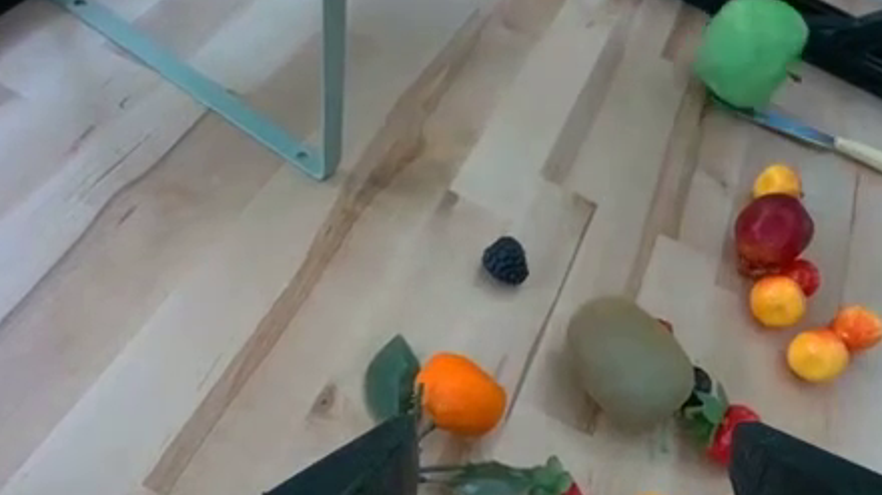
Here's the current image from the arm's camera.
Prompt: Which way should I jog the tool to line it up with the kiwi, left or right? Return JSON.
Response: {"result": "right"}

Prompt: How far does the arm still need to advance before the fingertips are even with the kiwi, in centimetres? Return JSON.
Response: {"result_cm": 20}

